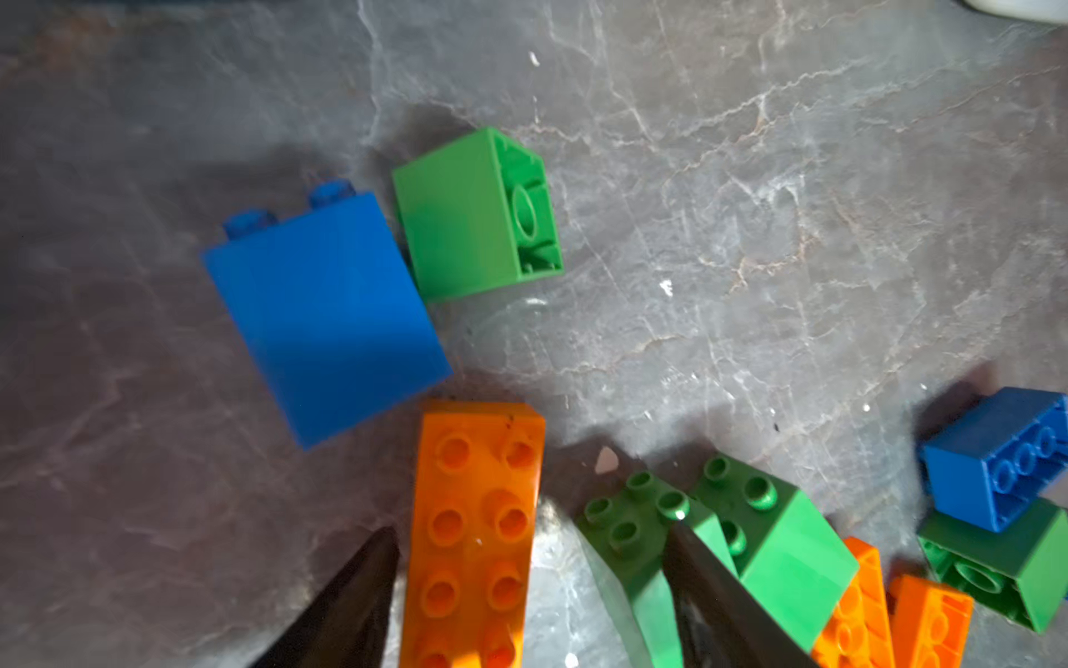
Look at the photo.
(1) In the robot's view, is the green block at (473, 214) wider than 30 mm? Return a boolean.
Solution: true
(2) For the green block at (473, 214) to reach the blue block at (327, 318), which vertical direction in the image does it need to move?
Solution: down
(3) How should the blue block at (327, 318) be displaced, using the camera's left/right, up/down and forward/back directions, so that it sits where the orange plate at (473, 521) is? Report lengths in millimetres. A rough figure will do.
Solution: right 27 mm, then down 43 mm, then forward 12 mm
